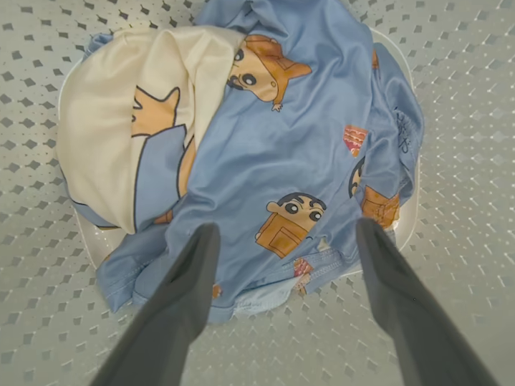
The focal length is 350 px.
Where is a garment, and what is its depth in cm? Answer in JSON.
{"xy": [142, 91], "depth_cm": 18.8}
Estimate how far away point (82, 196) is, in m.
0.201
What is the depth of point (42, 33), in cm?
17.8
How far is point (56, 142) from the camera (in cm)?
20.4
